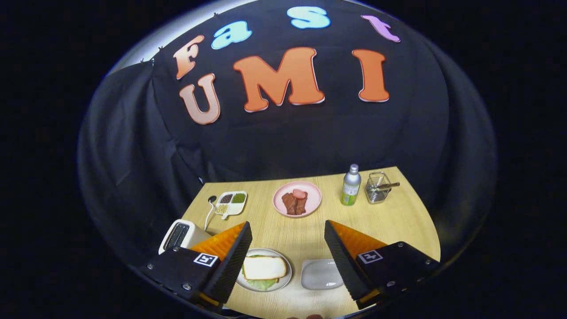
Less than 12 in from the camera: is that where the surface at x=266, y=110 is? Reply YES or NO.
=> NO.
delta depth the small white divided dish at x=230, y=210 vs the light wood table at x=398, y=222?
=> Around 8.7 in deeper.
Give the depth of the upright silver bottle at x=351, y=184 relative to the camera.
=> Close to 18.2 in.
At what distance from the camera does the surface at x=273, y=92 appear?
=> Approximately 23.7 in.
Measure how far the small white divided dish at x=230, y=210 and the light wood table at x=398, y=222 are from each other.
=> My estimate is 28.3 in.
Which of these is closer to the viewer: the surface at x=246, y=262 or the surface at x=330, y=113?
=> The surface at x=246, y=262, it seems.
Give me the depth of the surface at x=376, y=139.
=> I'd say 24.7 in.
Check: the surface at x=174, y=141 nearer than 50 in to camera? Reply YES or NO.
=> YES.
